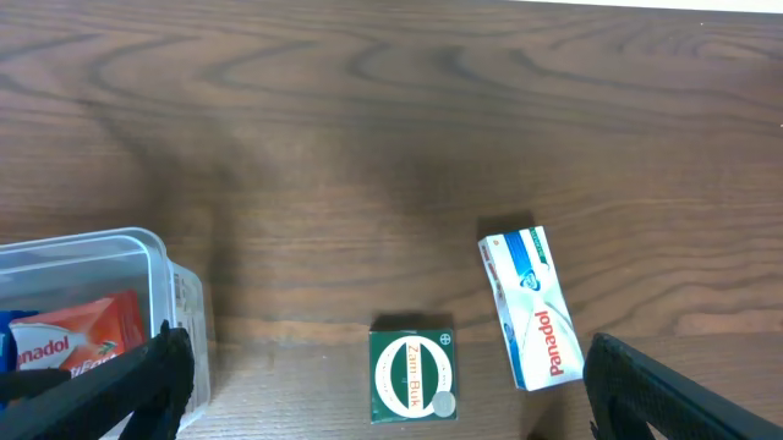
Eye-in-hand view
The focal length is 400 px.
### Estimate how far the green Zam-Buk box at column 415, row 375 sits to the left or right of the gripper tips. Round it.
Best guess: 2 cm to the right.

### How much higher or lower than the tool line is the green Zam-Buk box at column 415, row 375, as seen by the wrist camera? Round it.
15 cm down relative to the gripper axis.

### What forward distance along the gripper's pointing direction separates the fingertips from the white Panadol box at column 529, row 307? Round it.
Approx. 18 cm.

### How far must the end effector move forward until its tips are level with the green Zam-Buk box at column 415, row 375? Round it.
14 cm ahead.

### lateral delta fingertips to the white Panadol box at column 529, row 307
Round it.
Around 11 cm to the right.

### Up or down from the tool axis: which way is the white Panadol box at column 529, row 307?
Move down.

